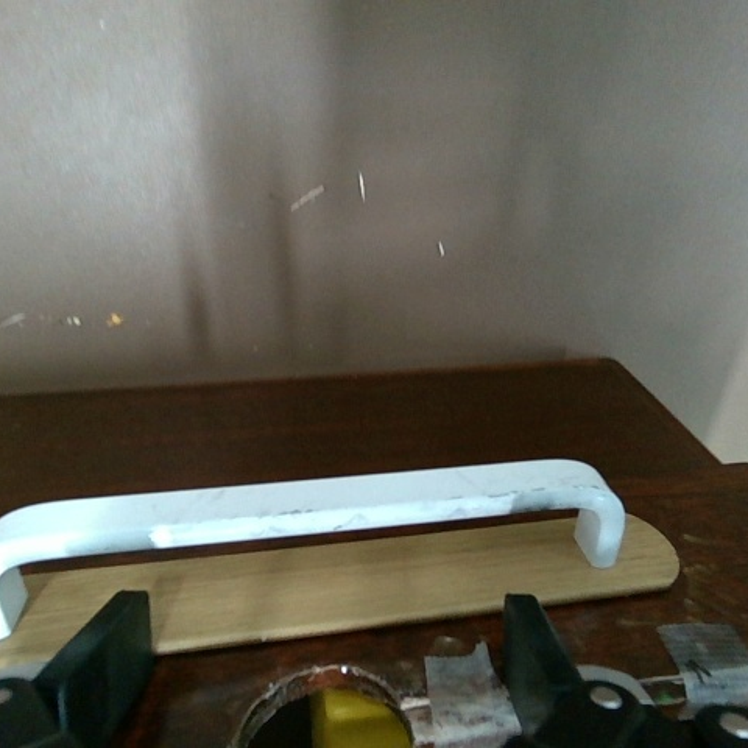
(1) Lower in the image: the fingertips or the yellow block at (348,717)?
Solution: the yellow block at (348,717)
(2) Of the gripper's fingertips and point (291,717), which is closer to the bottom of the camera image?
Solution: point (291,717)
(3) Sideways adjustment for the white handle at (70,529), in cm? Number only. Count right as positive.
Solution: -6
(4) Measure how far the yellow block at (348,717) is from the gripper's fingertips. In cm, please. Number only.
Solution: 3
